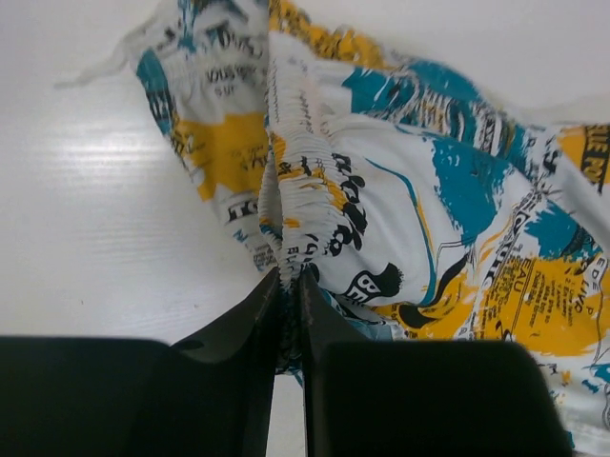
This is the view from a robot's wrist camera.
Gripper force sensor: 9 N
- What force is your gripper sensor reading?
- My gripper force sensor reads 9 N.
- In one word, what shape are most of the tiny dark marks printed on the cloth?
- Oval
- Pixel x=96, y=231 closer than the point near x=305, y=190?
- No.
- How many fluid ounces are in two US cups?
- 16 fluid ounces
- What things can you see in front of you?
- I can see a patterned piece of fabric on a pale surface, along with my two dark gripper fingers.
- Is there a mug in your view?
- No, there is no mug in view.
- is pixel x=179, y=217 more distant from the lens than pixel x=499, y=443
- Yes.
